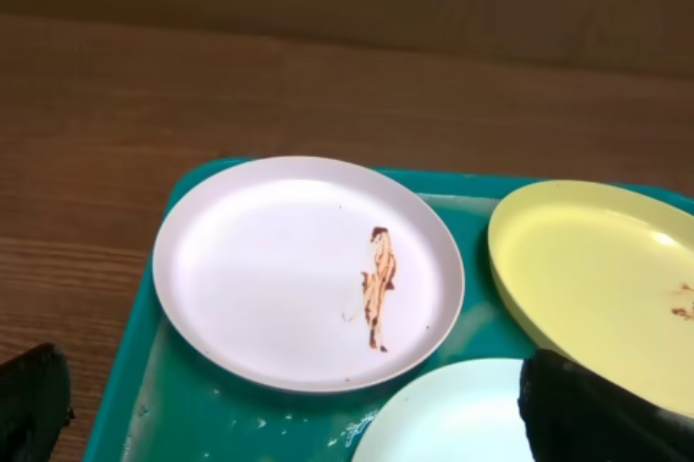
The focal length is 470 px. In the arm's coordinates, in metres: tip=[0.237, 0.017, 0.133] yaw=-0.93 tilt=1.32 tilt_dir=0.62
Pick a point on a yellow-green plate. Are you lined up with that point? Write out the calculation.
Yellow-green plate: at (625, 279)
Spot straight below the gripper: below the picture
Gap right in the picture ≈ 0.232 m
Gap up in the picture ≈ 0.150 m
Picture right, in the arm's axes = (cos(yaw), sin(yaw)) = (cos(-0.93), sin(-0.93)) = (0.598, -0.802)
Picture up, in the arm's axes = (-sin(yaw), cos(yaw)) = (0.802, 0.598)
Move = gap right × picture right + gap up × picture up = 0.232 × (0.598, -0.802) + 0.150 × (0.802, 0.598) = (0.259, -0.096) m
New position = tip + move = (0.237, 0.017) + (0.259, -0.096) = (0.496, -0.079) m
Distance to move = √(0.259² + (-0.096)²) = 0.276 m
Lined up (within 0.02 m)? 0.276 ≥ 0.02, so no
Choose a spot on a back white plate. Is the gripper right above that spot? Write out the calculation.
Back white plate: at (262, 251)
Spot straight below the gripper: below the picture
Gap right in the picture ≈ -0.009 m
Gap up in the picture ≈ 0.160 m
Picture right, in the arm's axes = (cos(yaw), sin(yaw)) = (cos(-0.93), sin(-0.93)) = (0.598, -0.802)
Picture up, in the arm's axes = (-sin(yaw), cos(yaw)) = (0.802, 0.598)
Move = gap right × picture right + gap up × picture up = -0.009 × (0.598, -0.802) + 0.160 × (0.802, 0.598) = (0.123, 0.103) m
New position = tip + move = (0.237, 0.017) + (0.123, 0.103) = (0.360, 0.120) m
Distance to move = √(0.123² + 0.103²) = 0.160 m
Lined up (within 0.02 m)? 0.160 ≥ 0.02, so no
